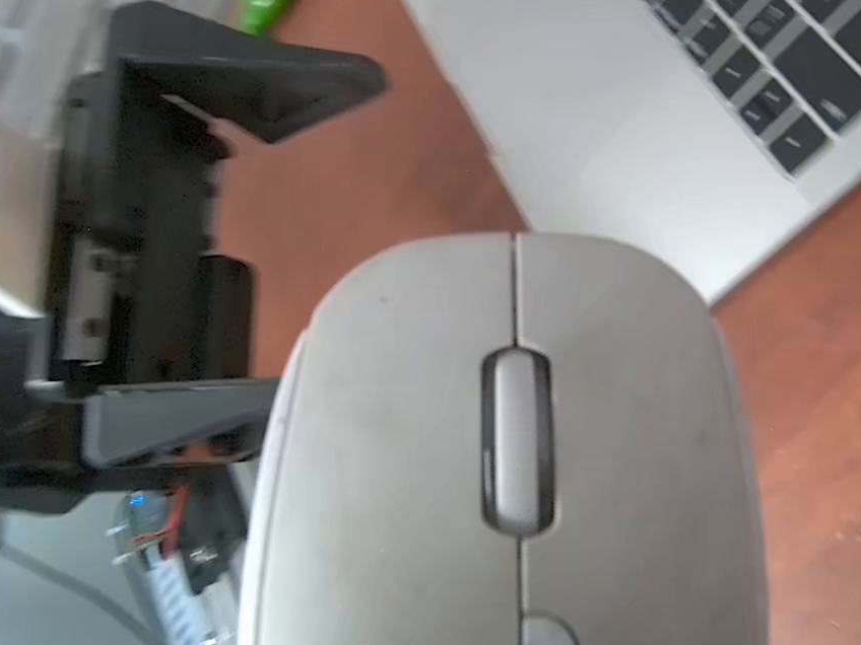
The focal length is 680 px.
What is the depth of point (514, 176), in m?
0.320
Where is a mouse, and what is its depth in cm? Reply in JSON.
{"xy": [503, 634], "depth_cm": 7.0}
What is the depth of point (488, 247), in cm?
8.6
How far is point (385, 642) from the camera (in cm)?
7.1
